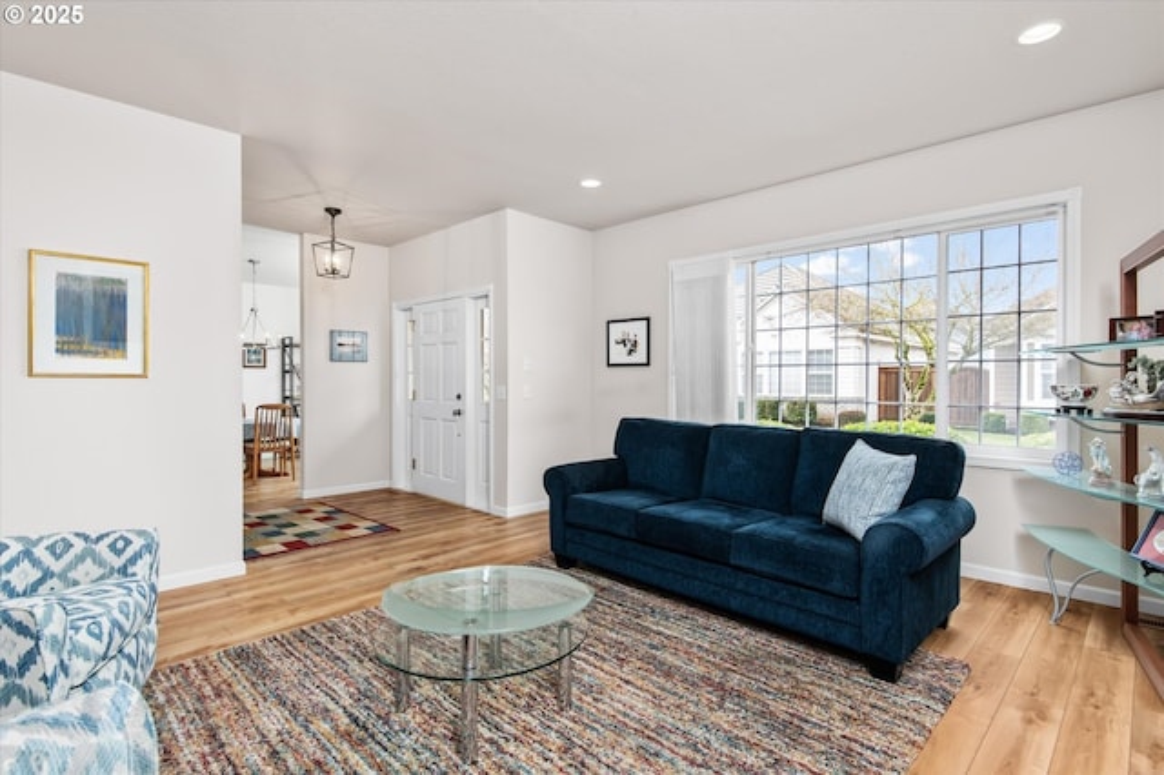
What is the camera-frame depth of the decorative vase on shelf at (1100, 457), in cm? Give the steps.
Opposite edges: (1098, 436), (1101, 484)
Real span across the line of sight ≈ 22.5 cm
Span in pixels = √((1101 − 1098)² + (484 − 436)²) = 48 px
Focal length ≈ 580 px
Depth = focal length × real span / span in pixels = 580 × 22.5 / 48 = 271.9 cm
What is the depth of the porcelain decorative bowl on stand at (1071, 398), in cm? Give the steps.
Opposite edges: (1049, 390), (1097, 392)
Real span across the line of sight ≈ 23.6 cm
Span in pixels = √((1097 − 1049)² + (392 − 390)²) = 48 px
Depth = focal length × real span / span in pixels = 580 × 23.6 / 48 = 285.2 cm
